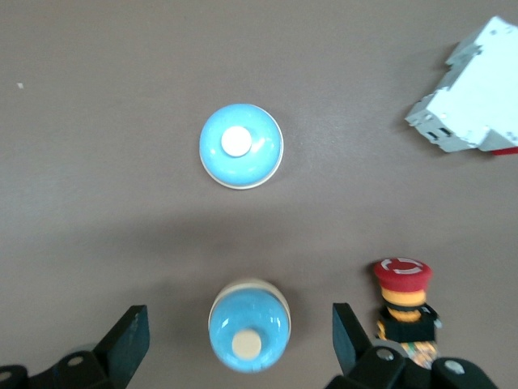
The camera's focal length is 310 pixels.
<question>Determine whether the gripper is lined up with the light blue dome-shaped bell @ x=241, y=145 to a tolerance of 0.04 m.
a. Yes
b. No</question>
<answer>b. No</answer>
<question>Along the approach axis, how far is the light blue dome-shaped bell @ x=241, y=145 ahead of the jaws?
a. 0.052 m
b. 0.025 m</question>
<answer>a. 0.052 m</answer>
